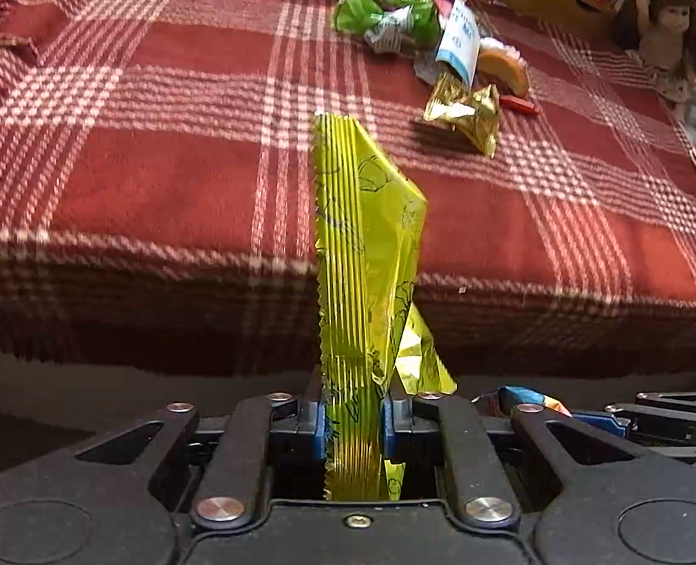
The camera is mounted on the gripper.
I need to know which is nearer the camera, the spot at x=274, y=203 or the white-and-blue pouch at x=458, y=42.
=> the spot at x=274, y=203
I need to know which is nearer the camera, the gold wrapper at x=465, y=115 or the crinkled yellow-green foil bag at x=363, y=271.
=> the crinkled yellow-green foil bag
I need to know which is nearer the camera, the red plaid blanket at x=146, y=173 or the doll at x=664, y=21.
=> the red plaid blanket
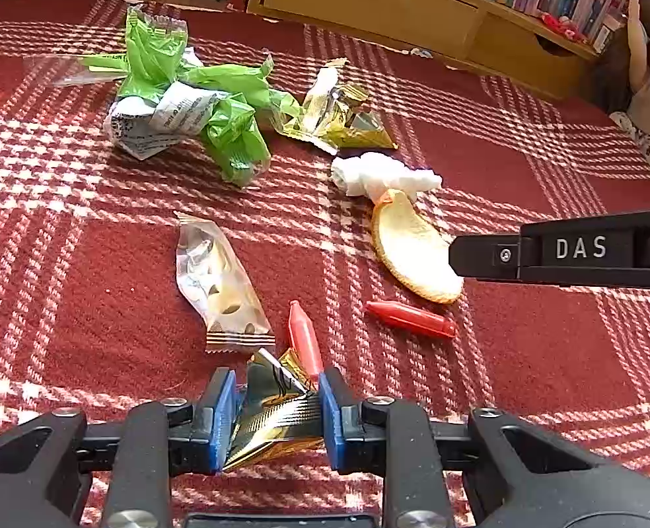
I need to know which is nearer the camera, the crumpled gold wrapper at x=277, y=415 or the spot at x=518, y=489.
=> the spot at x=518, y=489
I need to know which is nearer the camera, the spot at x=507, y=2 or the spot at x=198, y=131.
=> the spot at x=198, y=131
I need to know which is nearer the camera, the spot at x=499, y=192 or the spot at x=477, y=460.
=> the spot at x=477, y=460
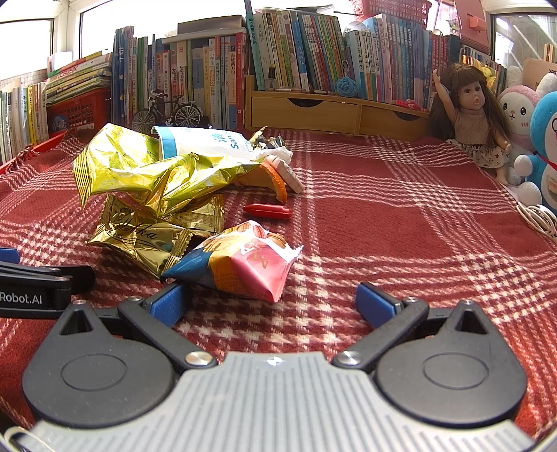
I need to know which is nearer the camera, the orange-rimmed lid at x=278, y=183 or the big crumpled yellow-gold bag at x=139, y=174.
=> the big crumpled yellow-gold bag
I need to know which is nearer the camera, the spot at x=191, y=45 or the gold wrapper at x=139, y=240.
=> the gold wrapper at x=139, y=240
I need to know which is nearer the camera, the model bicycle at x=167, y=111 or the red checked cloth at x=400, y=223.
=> the red checked cloth
